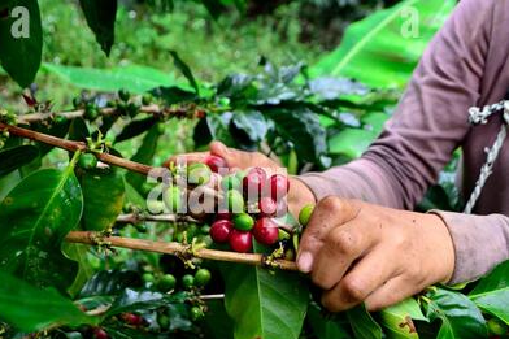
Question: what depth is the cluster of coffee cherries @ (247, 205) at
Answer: The cluster of coffee cherries @ (247, 205) sits about 78.9 cm away.

